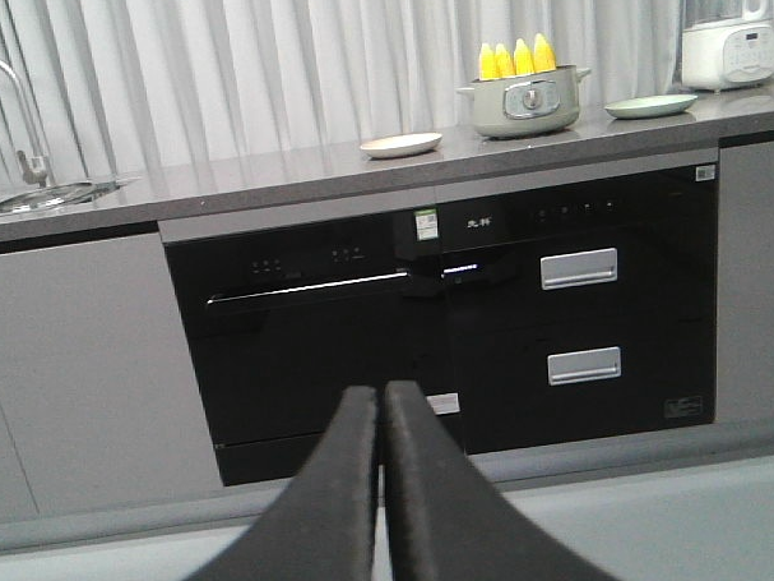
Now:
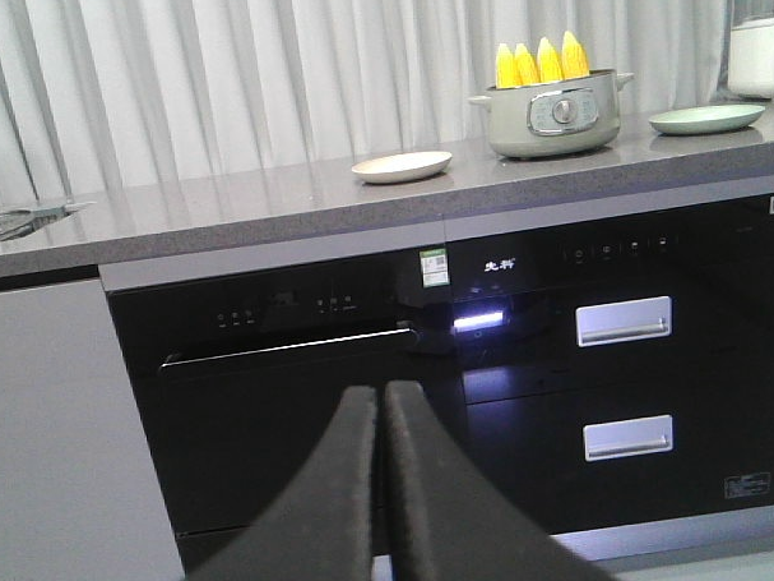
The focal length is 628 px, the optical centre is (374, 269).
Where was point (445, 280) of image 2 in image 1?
[435, 234]
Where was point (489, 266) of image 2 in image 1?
[470, 223]
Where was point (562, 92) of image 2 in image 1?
[531, 83]
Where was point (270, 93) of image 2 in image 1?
[289, 85]
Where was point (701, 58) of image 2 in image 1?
[659, 55]
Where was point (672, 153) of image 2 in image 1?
[616, 132]
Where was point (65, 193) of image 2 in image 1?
[111, 171]
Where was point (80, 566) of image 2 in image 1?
[136, 472]
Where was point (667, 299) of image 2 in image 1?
[614, 250]
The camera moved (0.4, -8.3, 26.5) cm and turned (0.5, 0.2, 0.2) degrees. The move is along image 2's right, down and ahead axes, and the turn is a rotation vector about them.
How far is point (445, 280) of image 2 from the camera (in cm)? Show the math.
Match in image 1: (435, 234)
Lens distortion: small
Corrected for the turn = (435, 234) rotated by (-0.5, -0.2, -0.2) degrees = (433, 239)
Disparity in y = 239 - 280 = -41 px
Pixels from centre = 239 - 269 = -30 px
Depth = (focal length * move down - pixels from centre * move ahead) / disparity = (628 * (-8.3) - (-30) * 26.5) / (-41) = (-5212.4 - (-795)) / (-41) = -4417.4 / (-41) = 107.7 cm
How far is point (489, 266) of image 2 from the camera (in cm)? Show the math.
Match in image 1: (470, 223)
Lens distortion: small
Corrected for the turn = (470, 223) rotated by (-0.5, -0.2, -0.2) degrees = (468, 228)
Disparity in y = 228 - 266 = -38 px
Pixels from centre = 228 - 269 = -41 px
Depth = (focal length * move down - pixels from centre * move ahead) / disparity = (628 * (-8.3) - (-41) * 26.5) / (-38) = (-5212.4 - (-1086.5)) / (-38) = -4125.9 / (-38) = 108.6 cm
